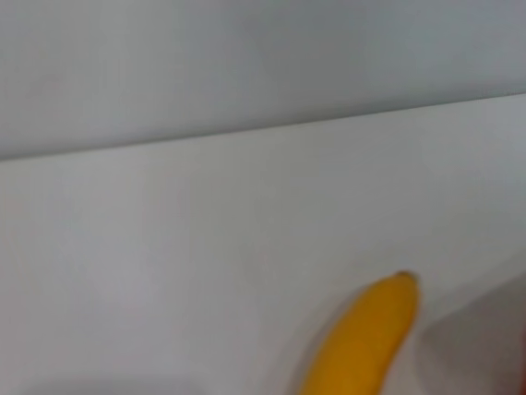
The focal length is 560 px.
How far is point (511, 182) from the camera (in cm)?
46.1
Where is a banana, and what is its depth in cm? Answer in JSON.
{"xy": [355, 370], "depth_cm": 31.2}
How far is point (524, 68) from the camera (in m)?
0.536
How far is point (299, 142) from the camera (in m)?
0.475
